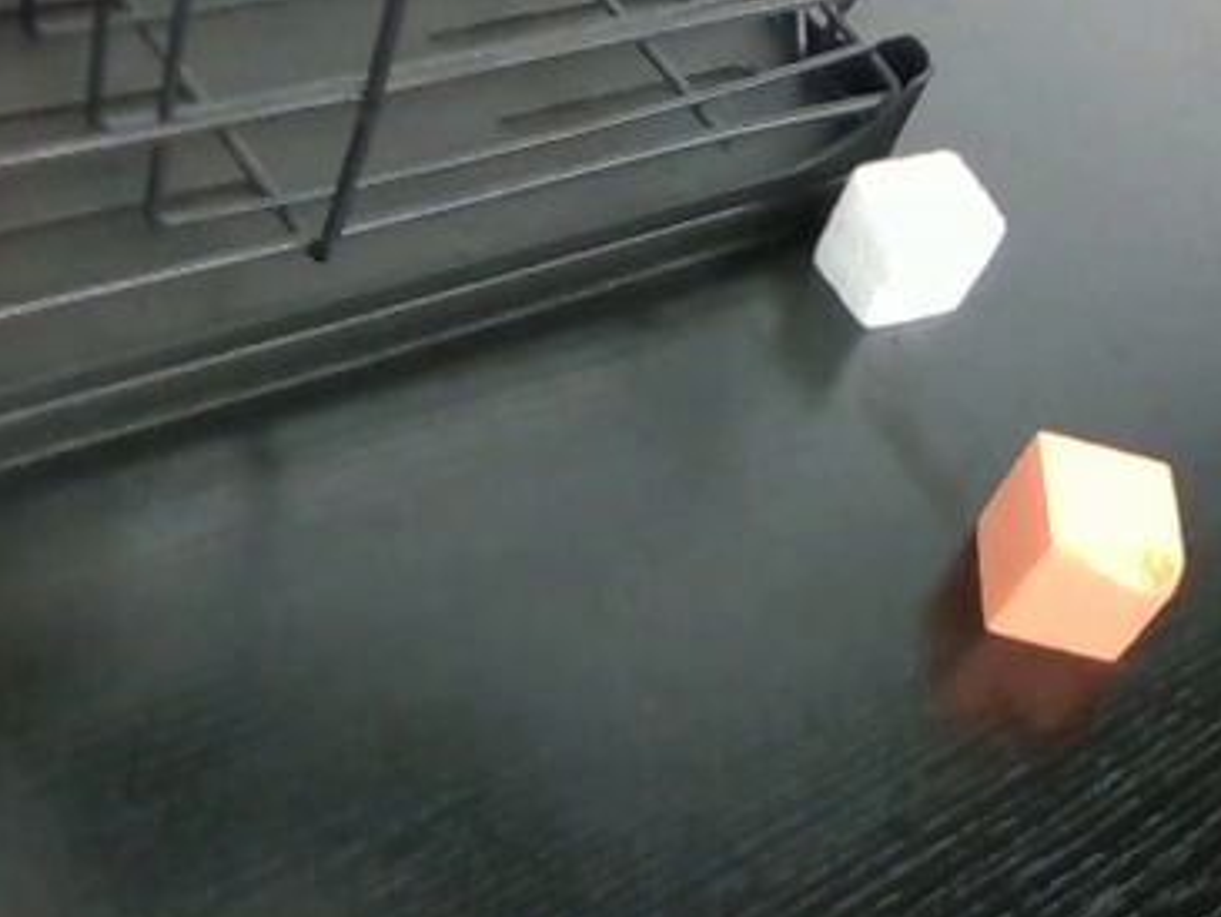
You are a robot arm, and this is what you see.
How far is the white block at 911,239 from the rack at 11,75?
Best guess: 223mm.

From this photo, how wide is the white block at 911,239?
Around 48mm, I'd say.

